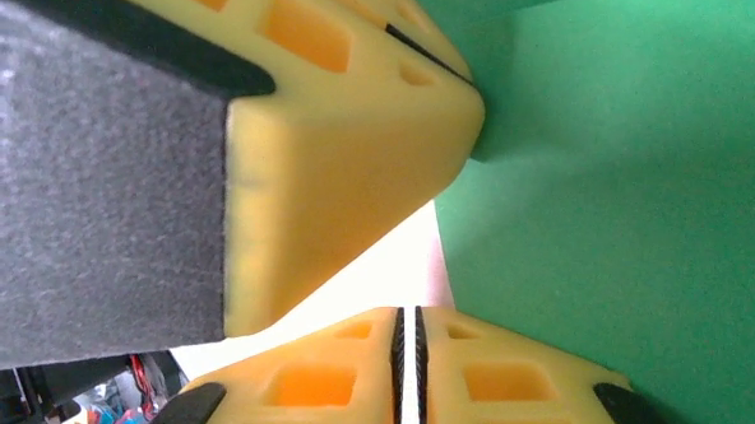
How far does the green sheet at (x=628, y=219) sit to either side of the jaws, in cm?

Right by 2.6cm.

